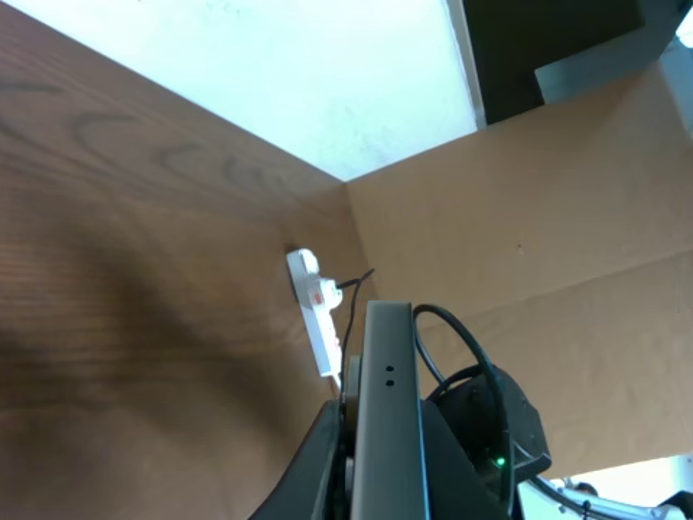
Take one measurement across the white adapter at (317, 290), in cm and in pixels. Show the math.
Physical span ≈ 20.1 cm
Endpoints: (305, 249), (340, 365)
Span in pixels = √((340 − 305)² + (365 − 249)²) = 121 px
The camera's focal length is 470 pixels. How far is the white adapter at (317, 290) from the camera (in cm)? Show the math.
Depth = focal length × physical span ÷ span in pixels = 470 × 20.1 ÷ 121 = 78.1 cm
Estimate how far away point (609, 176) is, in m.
1.014
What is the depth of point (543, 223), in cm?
105.3
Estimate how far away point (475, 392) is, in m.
0.270
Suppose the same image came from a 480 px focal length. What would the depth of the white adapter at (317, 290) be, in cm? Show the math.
Depth = focal length × physical span ÷ span in pixels = 480 × 20.1 ÷ 121 = 79.7 cm
